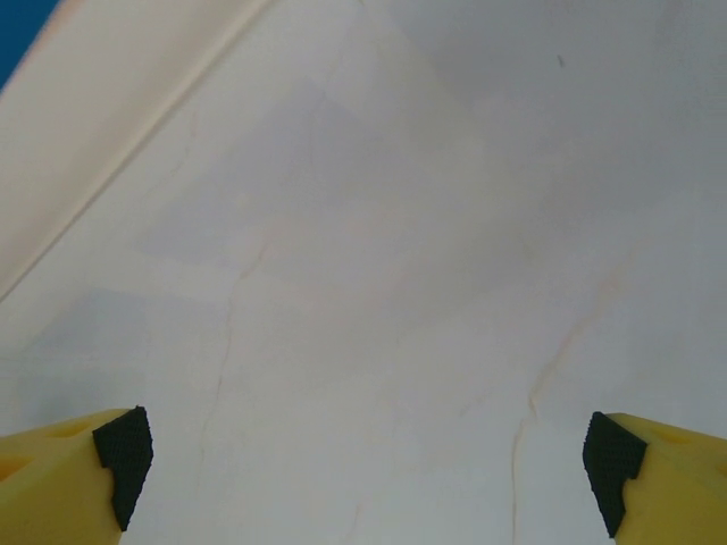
[request] Is it point 289,310 or point 448,192 that's closer to the camera?
[reply] point 448,192
[request] What's the distance from my viewpoint to point 609,491?
[reply] 8.7 cm
[request] Judging by depth only, is point 63,408 nearer to the viewer than point 299,317?
[reply] no
[request] What is the distance between point 63,408 and point 81,341, measured point to point?
[reply] 8.3 cm
